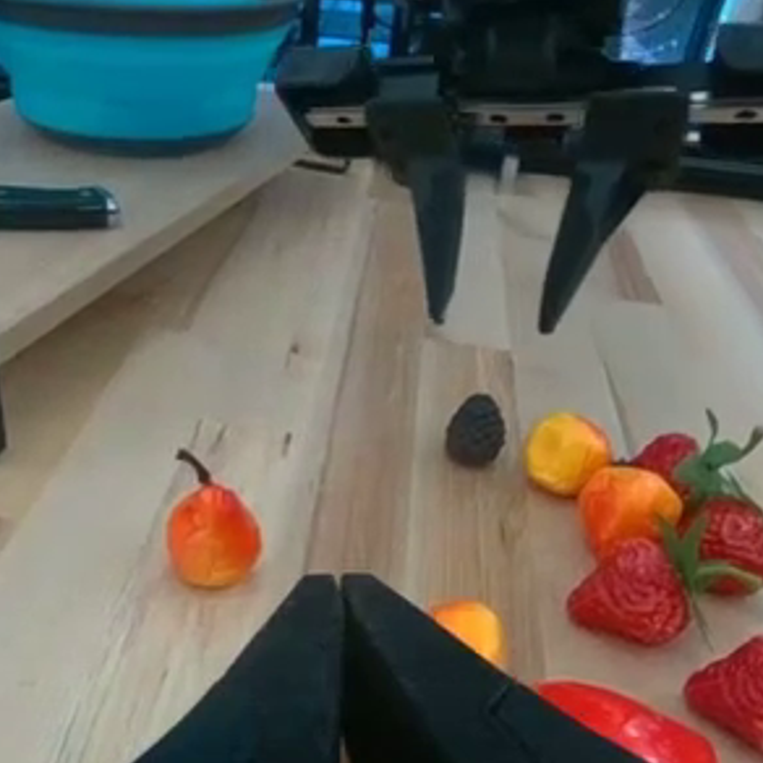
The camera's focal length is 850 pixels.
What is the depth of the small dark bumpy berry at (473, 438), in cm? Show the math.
Real span ≈ 2.8 cm
Opposite edges: (461, 463), (493, 400)
Span in pixels = √((493 - 461)² + (463 - 400)²) = 71 px
Distance from the camera = focal length × real span / span in pixels = 850 × 2.8 / 71 = 33.5 cm
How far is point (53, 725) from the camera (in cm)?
22.8
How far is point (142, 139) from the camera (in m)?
0.460
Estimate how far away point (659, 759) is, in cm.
20.6
